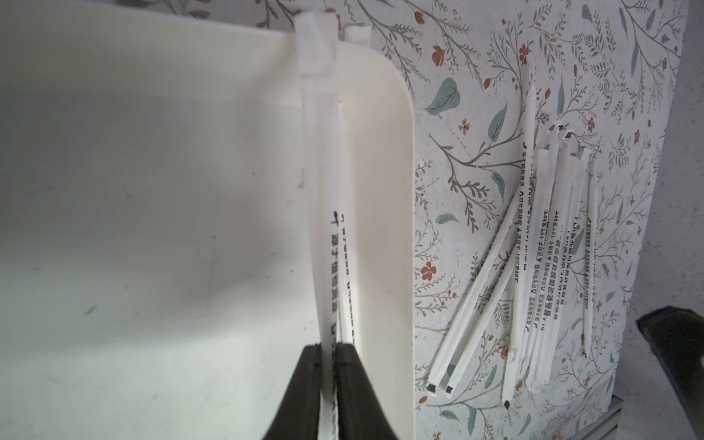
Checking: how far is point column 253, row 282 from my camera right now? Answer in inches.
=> 4.5
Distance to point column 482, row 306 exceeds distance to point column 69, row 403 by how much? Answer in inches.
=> 4.3
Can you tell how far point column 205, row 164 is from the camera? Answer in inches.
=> 4.0
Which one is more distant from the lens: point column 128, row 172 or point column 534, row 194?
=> point column 534, row 194
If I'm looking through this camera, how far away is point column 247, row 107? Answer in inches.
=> 4.2
